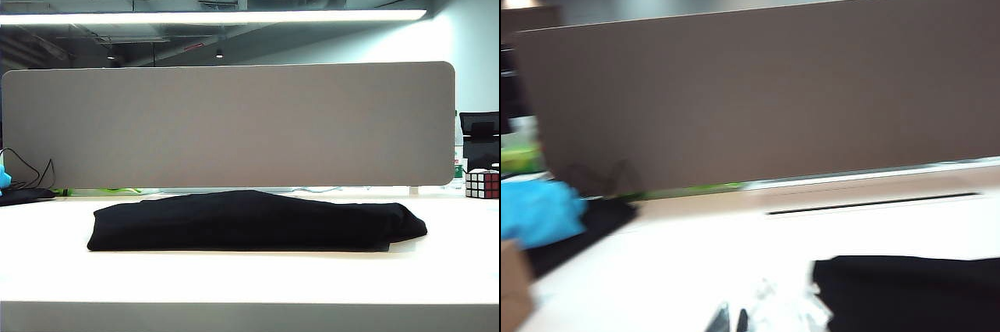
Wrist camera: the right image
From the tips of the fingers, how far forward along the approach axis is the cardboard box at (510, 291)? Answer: approximately 24.0cm
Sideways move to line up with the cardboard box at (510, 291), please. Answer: left by 28.1cm
